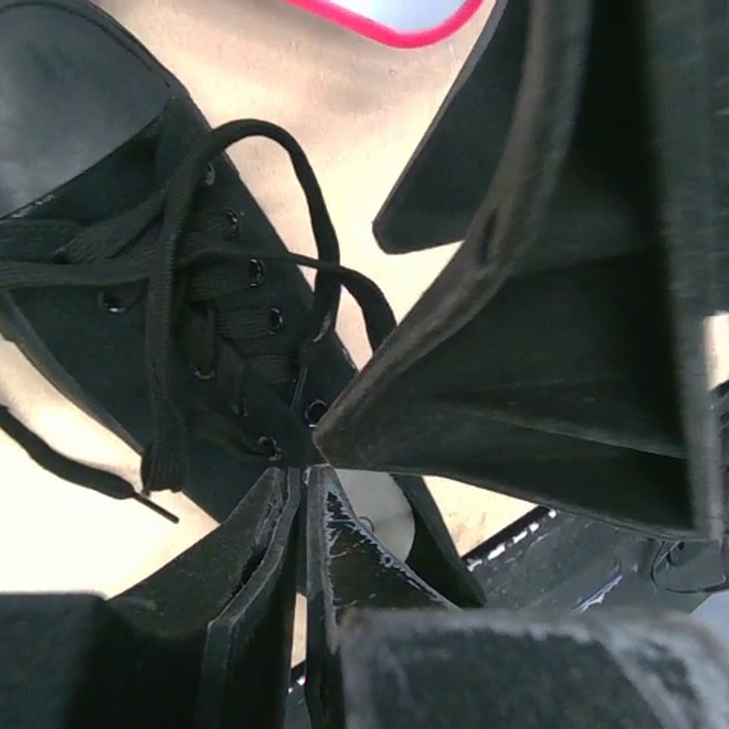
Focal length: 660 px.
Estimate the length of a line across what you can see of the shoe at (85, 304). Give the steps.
Real size ≈ 11.8 cm
Edges: (3, 430), (205, 123)
Size in pixels = √((205 − 3)² + (430 − 123)²) = 367 px
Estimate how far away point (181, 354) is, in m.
0.199
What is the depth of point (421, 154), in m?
0.176
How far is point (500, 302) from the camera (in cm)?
10.1
